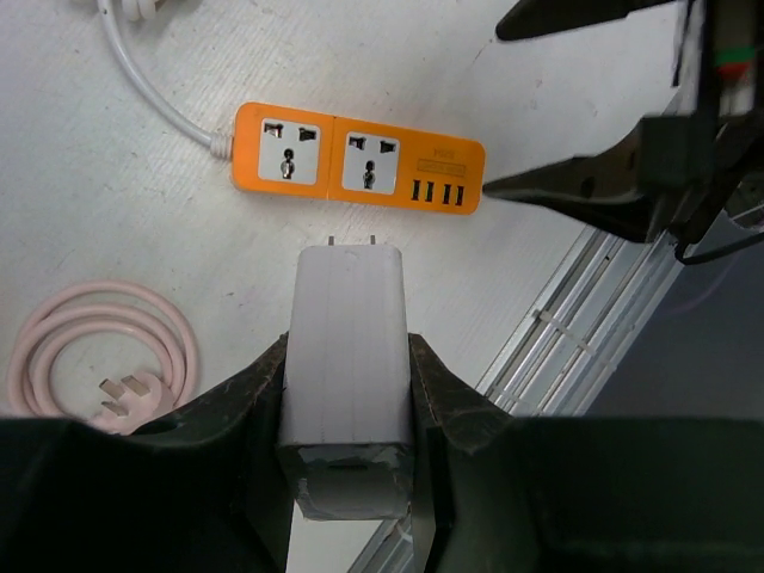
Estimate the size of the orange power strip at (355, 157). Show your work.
Real size: about 15.8 cm
Endpoints: (232, 144), (483, 172)
Apparent size = sqrt((483 - 232)^2 + (172 - 144)^2) = 253 px
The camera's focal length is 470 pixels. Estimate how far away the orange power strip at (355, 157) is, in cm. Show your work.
Distance from the camera = focal length * real size / apparent size = 470 * 15.8 / 253 = 29.4 cm
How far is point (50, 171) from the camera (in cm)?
26.1
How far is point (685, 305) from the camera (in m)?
0.44
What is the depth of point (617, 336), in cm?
41.6
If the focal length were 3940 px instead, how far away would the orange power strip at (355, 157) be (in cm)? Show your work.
Distance from the camera = focal length * real size / apparent size = 3940 * 15.8 / 253 = 246.1 cm
